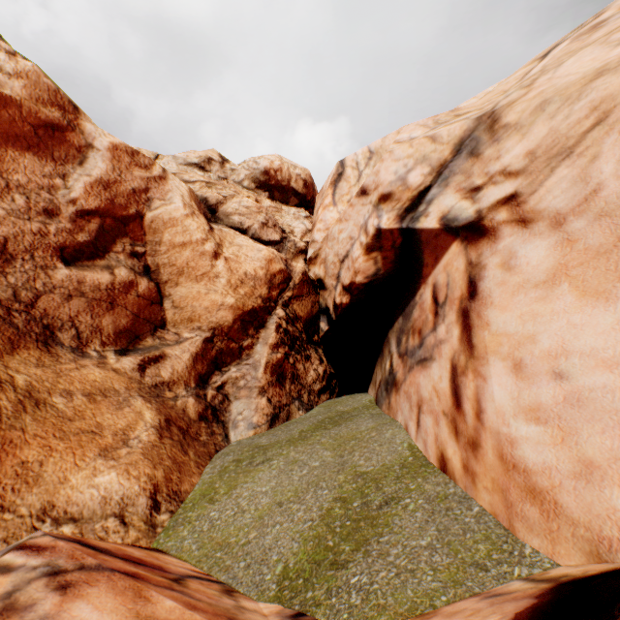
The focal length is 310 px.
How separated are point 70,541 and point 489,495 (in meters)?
5.17

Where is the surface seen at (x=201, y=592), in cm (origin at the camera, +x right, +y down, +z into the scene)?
(-117, 307, 337)

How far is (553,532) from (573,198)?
3.54 m

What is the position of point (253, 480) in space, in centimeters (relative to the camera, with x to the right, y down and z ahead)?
(-113, 341, 619)

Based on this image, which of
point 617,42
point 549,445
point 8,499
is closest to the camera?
point 549,445

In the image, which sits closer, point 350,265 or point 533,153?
point 533,153

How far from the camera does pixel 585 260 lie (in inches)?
127

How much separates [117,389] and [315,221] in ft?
28.0

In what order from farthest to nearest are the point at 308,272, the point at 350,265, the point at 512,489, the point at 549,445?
the point at 308,272 → the point at 350,265 → the point at 512,489 → the point at 549,445

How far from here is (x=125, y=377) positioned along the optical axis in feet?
22.4

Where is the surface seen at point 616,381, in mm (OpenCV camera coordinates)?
(2728, 633, 2758)

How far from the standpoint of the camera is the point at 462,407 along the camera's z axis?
466 centimetres

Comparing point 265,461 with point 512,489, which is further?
point 265,461

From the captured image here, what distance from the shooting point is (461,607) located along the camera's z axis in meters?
2.55

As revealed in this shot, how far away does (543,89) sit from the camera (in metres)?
4.79

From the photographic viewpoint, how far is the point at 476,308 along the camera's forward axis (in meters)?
4.64

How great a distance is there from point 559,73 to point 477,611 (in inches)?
283

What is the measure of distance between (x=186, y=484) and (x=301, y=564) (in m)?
3.36

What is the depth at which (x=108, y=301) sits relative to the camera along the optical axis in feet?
23.0

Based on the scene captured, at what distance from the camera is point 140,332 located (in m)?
7.70

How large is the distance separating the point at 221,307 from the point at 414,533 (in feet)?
21.8

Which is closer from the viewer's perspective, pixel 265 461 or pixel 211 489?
pixel 211 489

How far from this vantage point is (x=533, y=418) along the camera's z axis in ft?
11.2
